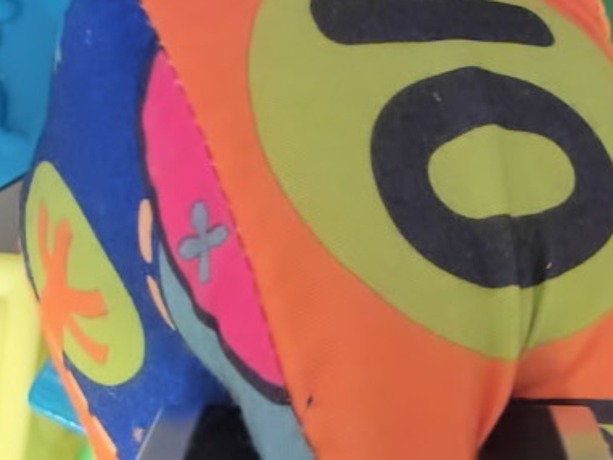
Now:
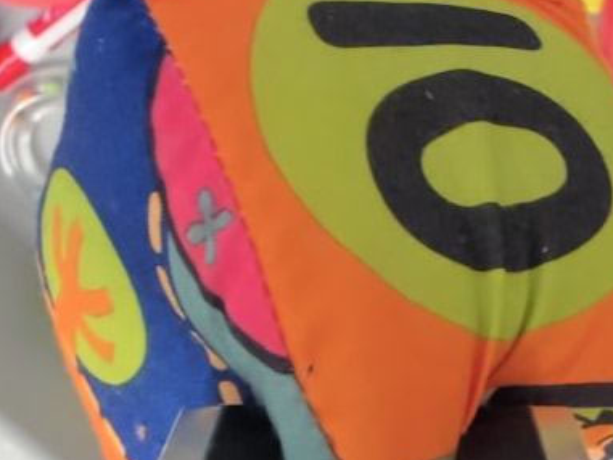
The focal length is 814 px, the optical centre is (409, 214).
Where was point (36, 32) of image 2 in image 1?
out of view
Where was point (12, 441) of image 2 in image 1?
out of view
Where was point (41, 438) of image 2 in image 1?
out of view
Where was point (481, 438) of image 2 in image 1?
on the gripper
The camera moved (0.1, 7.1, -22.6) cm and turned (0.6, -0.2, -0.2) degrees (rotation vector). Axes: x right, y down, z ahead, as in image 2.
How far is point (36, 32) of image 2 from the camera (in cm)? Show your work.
In image 1: out of view, so can't triangulate
Estimated depth ≈ 40.3 cm
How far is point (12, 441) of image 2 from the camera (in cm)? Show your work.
In image 1: out of view, so can't triangulate
Estimated depth ≈ 36.2 cm
